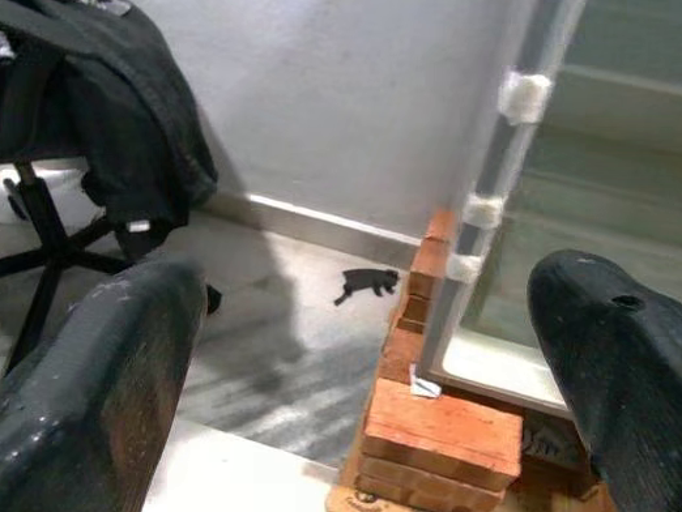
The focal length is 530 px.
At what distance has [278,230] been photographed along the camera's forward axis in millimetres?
1195

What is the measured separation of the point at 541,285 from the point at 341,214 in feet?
3.401

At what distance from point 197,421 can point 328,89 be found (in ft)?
2.030

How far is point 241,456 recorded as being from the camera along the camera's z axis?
0.850 m

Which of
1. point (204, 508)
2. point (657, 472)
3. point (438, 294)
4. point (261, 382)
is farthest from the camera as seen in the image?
point (261, 382)

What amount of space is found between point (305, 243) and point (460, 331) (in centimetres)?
51.7

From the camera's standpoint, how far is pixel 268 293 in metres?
1.082

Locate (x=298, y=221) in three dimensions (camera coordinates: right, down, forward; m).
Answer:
(-0.093, -0.075, 1.162)

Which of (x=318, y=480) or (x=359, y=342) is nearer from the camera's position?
(x=318, y=480)

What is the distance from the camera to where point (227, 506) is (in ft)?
2.604

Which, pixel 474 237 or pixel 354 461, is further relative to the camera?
pixel 354 461

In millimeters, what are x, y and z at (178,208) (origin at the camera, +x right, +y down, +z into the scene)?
(-224, -65, 731)

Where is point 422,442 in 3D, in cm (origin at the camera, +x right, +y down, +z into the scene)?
(10.7, 24.5, 69.8)

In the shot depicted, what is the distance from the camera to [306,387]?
37.15 inches

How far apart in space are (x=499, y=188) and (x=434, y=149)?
1.561 ft

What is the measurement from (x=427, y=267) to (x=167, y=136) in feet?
1.539

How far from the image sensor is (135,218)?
2.111 feet

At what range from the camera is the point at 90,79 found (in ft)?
1.983

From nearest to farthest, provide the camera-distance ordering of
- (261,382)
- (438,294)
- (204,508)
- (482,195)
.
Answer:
(482,195), (438,294), (204,508), (261,382)

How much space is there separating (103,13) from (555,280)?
0.805 metres

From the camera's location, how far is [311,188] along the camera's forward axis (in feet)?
3.640

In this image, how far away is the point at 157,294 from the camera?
0.079 meters
